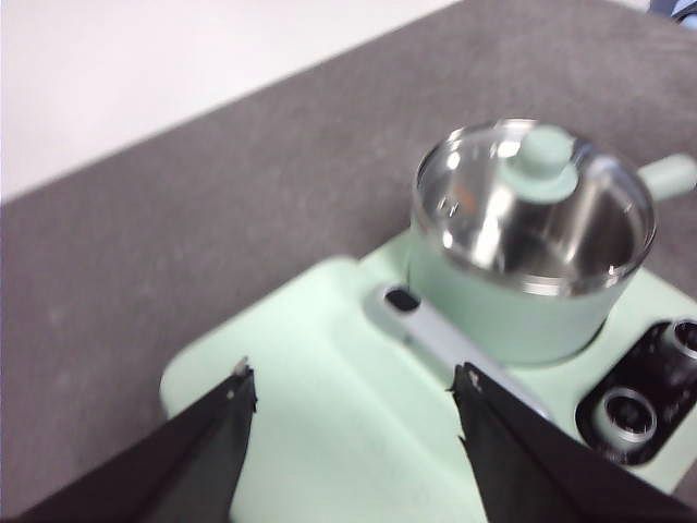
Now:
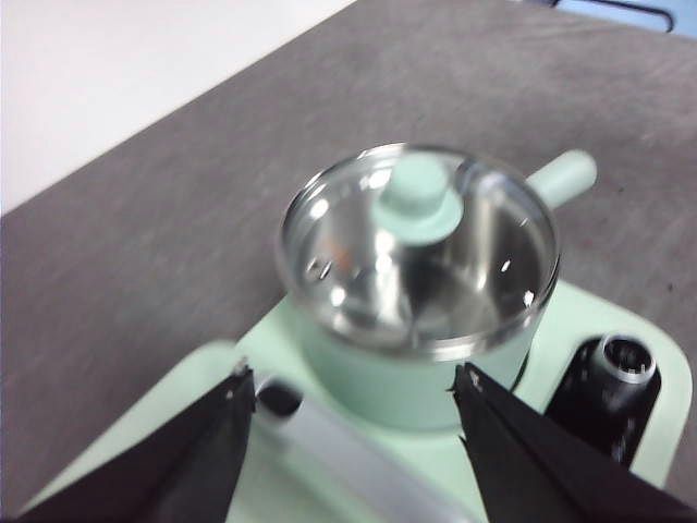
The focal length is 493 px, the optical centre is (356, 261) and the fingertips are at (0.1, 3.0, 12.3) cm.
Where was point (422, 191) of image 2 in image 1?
[549, 157]
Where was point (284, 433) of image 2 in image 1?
[407, 323]
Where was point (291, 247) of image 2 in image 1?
[423, 187]
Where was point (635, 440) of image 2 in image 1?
[687, 406]
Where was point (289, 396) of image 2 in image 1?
[411, 297]
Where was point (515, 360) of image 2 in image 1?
[595, 317]
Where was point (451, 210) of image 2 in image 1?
[568, 180]
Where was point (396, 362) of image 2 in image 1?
[499, 287]
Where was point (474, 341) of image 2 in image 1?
[562, 284]
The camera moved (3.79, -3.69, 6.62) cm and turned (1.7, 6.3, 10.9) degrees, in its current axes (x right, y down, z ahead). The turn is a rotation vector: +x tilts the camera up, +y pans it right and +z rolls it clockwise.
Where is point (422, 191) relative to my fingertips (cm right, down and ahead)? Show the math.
Match in image 1: (549, 157)
Lens distortion: small
Without the rotation = (549, 157) rotated by (-1.7, -6.3, -10.9) degrees = (468, 147)
Parallax in x = 468 - 422 = 46 px
Pixels from centre = 468 - 356 = 112 px
Depth = (focal length * move right - pixels from centre * move ahead) / parallax = (493 * 3.79 - 112 * 6.62) / 46 = (1868.47 - 741.44) / 46 = 1127.03 / 46 = 24.5 cm
Right of the camera = (x - centre x) * depth / focal length = (422 - 356) * 24.5 / 493 = 3.3 cm
Down from the camera = (y - centre y) * depth / focal length = (191 - 261) * 24.5 / 493 = -3.5 cm
Offset = (right, down, depth) - fingertips = (3.3, -3.5, 24.5) - (0.1, 3.0, 12.3) = (3.2, -6.5, 12.2) cm
Would the fingertips close on that exact spot? no
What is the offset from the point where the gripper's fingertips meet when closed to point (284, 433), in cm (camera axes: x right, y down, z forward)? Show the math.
Match in image 1: (407, 323)
Lens distortion: small
Without the rotation = (407, 323) rotated by (-1.7, -6.3, -10.9) degrees = (365, 332)
Parallax in y = 332 - 433 = -101 px
Pixels from centre = 332 - 261 = 71 px
Depth = (focal length * move down - pixels from centre * move ahead) / parallax = (493 * (-3.69) - 71 * 6.62) / (-101) = (-1819.17 - 470.02) / (-101) = -2289.19 / (-101) = 22.7 cm
Right of the camera = (x - centre x) * depth / focal length = (284 - 356) * 22.7 / 493 = -3.3 cm
Down from the camera = (y - centre y) * depth / focal length = (433 - 261) * 22.7 / 493 = 7.9 cm
Offset = (right, down, depth) - fingertips = (-3.3, 7.9, 22.7) - (0.1, 3.0, 12.3) = (-3.4, 4.9, 10.4) cm
Would the fingertips close on that exact spot? no
